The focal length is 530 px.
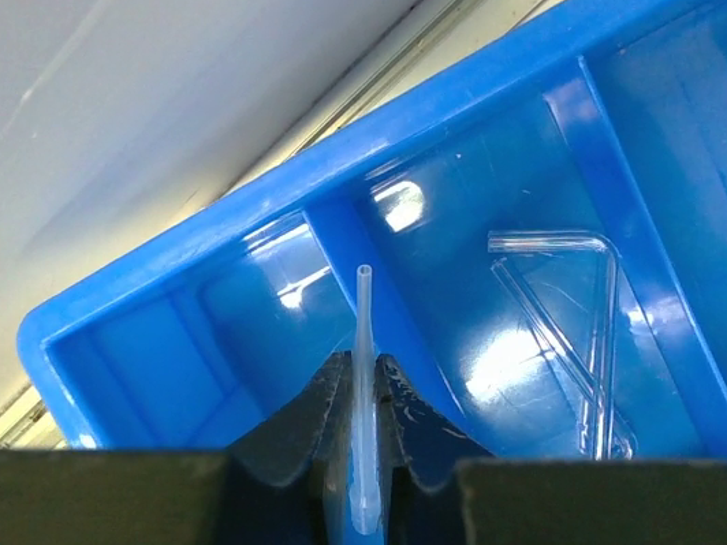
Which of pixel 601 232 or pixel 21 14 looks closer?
pixel 21 14

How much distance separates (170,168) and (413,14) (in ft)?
0.411

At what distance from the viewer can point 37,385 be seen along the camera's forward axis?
15.4 centimetres

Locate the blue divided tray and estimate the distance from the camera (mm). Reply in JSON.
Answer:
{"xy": [342, 168], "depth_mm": 128}

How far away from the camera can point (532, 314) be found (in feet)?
0.670

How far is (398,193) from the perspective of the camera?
0.206m

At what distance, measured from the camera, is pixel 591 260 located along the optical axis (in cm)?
19.6

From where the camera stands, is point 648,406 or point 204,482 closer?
point 204,482

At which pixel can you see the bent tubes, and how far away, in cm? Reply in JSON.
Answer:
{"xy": [606, 332], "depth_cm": 20.0}

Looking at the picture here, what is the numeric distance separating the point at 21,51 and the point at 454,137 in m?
0.138

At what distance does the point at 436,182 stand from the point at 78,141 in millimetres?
120

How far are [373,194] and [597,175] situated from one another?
0.268 feet

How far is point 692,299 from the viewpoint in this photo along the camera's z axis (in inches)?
7.54

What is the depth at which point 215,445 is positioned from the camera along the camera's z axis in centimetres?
20.0

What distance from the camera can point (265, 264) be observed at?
0.221 m

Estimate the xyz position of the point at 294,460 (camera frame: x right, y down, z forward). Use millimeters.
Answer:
(-10, 27, 74)

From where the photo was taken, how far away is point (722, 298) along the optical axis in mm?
190

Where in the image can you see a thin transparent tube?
(365, 359)

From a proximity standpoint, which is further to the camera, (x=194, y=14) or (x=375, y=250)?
(x=375, y=250)

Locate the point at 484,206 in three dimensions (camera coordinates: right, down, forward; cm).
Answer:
(4.5, -2.4, 20.1)
